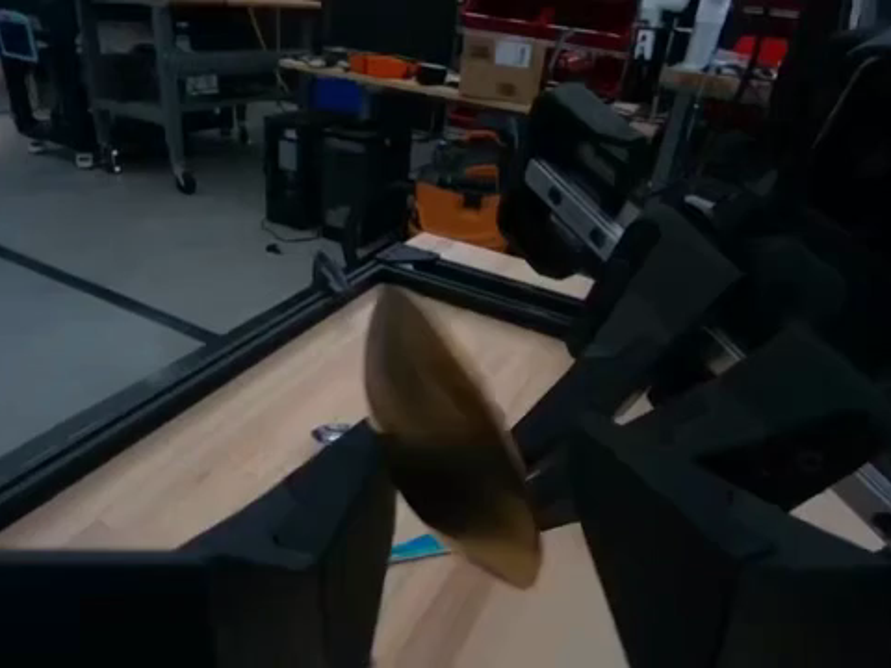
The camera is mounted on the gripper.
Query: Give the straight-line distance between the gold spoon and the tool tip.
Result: ~1.6 cm.
